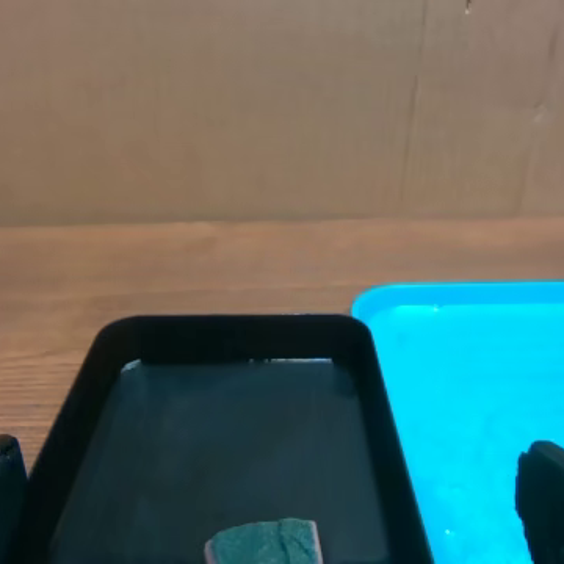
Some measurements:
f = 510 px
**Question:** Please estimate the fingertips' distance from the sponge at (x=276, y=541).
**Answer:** Approx. 0.156 metres

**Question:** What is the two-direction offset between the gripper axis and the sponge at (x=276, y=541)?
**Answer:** Right 0.002 metres, down 0.133 metres

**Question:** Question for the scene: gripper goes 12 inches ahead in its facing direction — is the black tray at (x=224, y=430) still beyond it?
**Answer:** Nope

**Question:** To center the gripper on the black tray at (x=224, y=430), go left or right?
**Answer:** Left

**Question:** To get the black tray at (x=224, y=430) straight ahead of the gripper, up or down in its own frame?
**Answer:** Down

